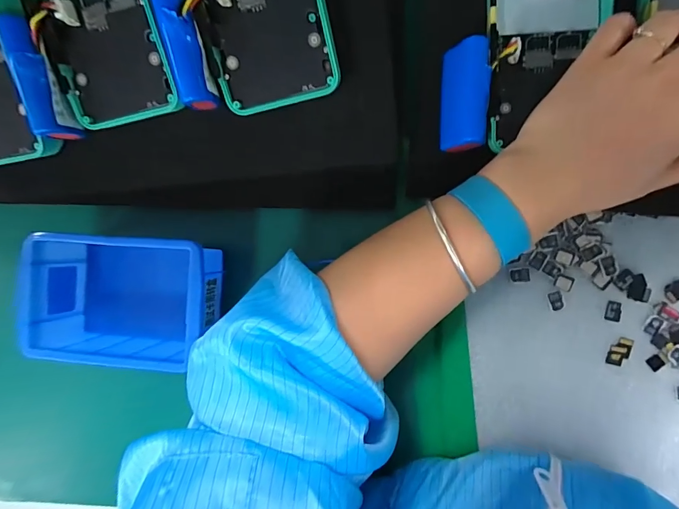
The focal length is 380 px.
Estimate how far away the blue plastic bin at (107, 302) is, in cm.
31.4
